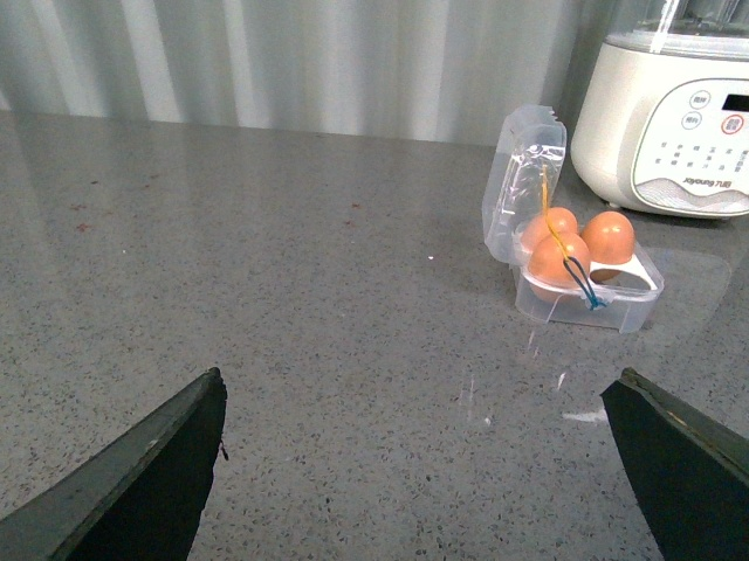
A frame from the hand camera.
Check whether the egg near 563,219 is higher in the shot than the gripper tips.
Yes.
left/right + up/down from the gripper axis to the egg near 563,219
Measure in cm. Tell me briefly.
Go 13.7 centimeters to the right and 6.3 centimeters down.
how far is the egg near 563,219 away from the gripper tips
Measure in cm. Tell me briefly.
About 29.8 centimeters straight-line.
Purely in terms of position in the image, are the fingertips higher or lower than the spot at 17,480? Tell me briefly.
In the image, the fingertips appear higher than the spot at 17,480.
